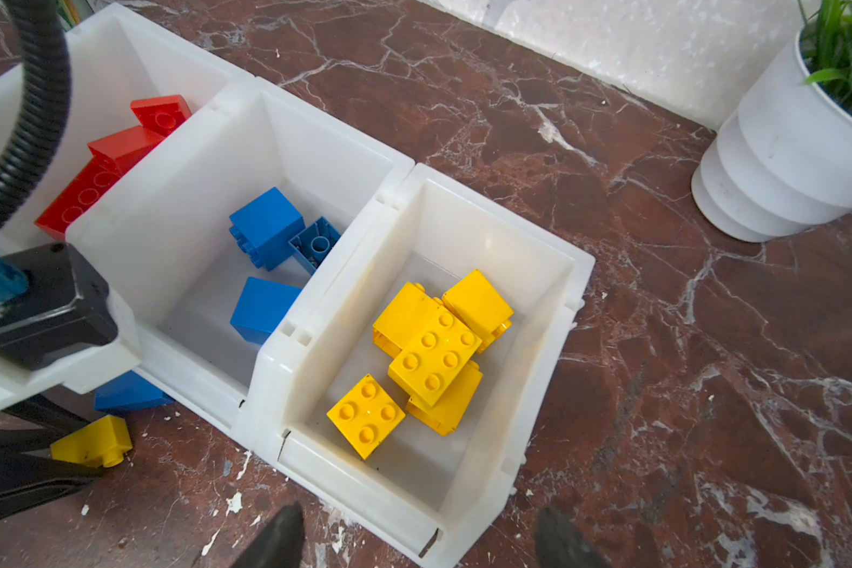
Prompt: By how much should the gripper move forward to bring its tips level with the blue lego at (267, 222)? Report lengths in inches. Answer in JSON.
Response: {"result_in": 7.6}

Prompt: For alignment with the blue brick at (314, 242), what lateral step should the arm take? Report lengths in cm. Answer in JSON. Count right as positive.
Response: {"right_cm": -6.8}

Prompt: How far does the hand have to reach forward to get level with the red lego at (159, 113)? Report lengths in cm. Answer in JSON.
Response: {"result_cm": 24.6}

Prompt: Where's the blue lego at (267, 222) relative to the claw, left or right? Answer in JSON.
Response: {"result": "left"}

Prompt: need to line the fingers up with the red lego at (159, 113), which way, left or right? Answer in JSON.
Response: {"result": "left"}

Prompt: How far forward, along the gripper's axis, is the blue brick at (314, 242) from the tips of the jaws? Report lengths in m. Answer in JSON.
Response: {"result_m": 0.197}

